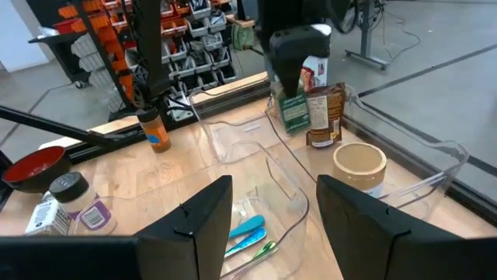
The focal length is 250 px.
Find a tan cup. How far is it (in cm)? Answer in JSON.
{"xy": [359, 159], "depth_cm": 30.0}
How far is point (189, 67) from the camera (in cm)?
219.0
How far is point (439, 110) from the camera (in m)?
1.94
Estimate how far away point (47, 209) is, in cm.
42.8
